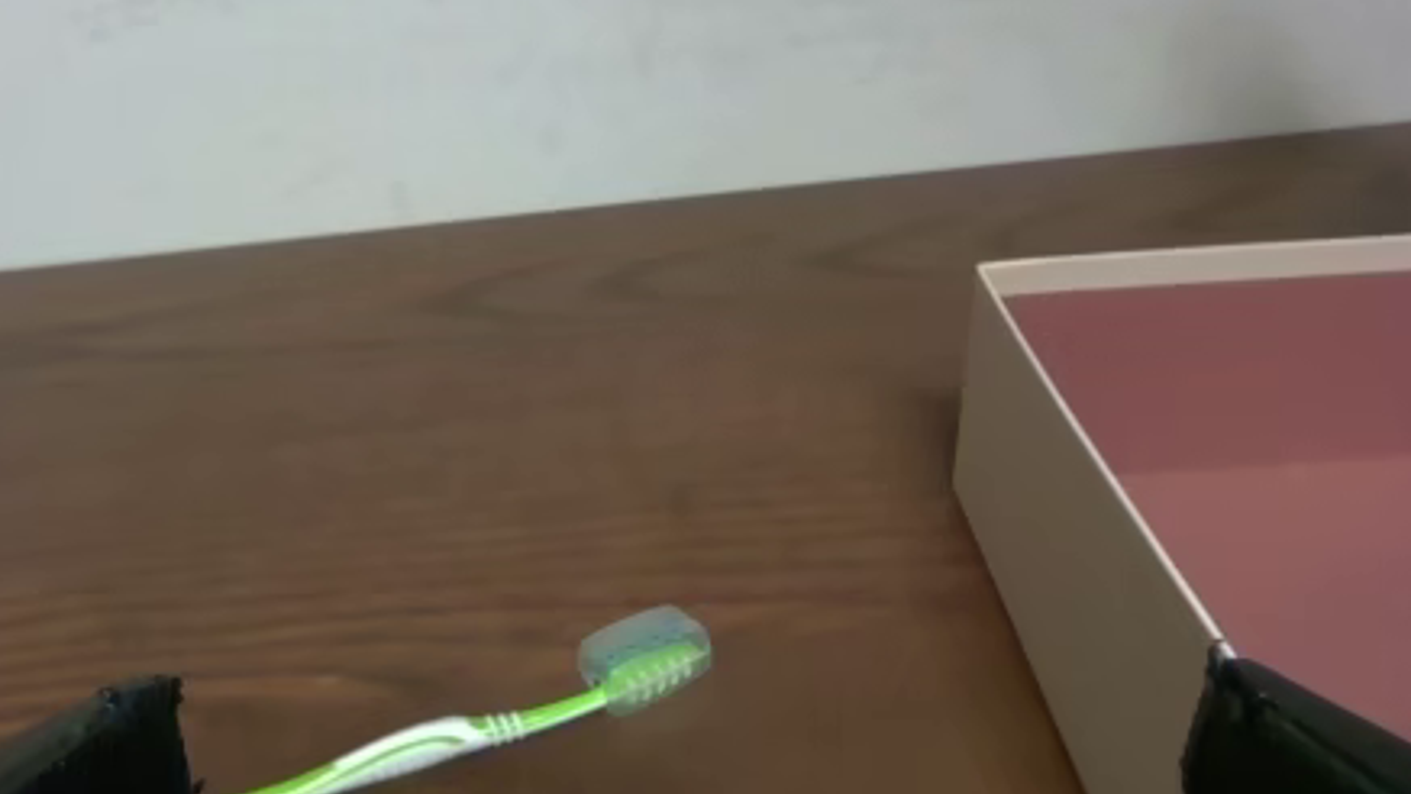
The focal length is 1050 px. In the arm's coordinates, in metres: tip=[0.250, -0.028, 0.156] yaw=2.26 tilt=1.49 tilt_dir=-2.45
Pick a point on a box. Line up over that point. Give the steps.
Box: pixel (1322, 459)
Spot straight below the gripper: below the image
Gap right in the image ≈ 0.241 m
Gap up in the image ≈ 0.251 m
Image right, in the arm's axes = (cos(yaw), sin(yaw)) = (cos(2.26), sin(2.26)) = (-0.636, 0.772)
Image up, in the arm's axes = (-sin(yaw), cos(yaw)) = (-0.772, -0.636)
Move = gap right × image right + gap up × image up = 0.241 × (-0.636, 0.772) + 0.251 × (-0.772, -0.636) = (-0.347, 0.026) m
New position = tip + move = (0.250, -0.028) + (-0.347, 0.026) = (-0.097, -0.002) m
Distance to move = √((-0.347)² + 0.026²) = 0.348 m
Already lined up (within 0.02 m)? 0.348 ≥ 0.02, so no
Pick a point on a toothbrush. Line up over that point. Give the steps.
Toothbrush: pixel (647, 653)
Spot straight below the gripper: below the image
Gap right in the image ≈ -0.010 m
Gap up in the image ≈ 0.160 m
Image right, in the arm's axes = (cos(yaw), sin(yaw)) = (cos(2.26), sin(2.26)) = (-0.636, 0.772)
Image up, in the arm's axes = (-sin(yaw), cos(yaw)) = (-0.772, -0.636)
Move = gap right × image right + gap up × image up = -0.010 × (-0.636, 0.772) + 0.160 × (-0.772, -0.636) = (-0.117, -0.109) m
New position = tip + move = (0.250, -0.028) + (-0.117, -0.109) = (0.133, -0.137) m
Distance to move = √((-0.117)² + (-0.109)²) = 0.160 m
Already lined up (within 0.02 m)? 0.160 ≥ 0.02, so no
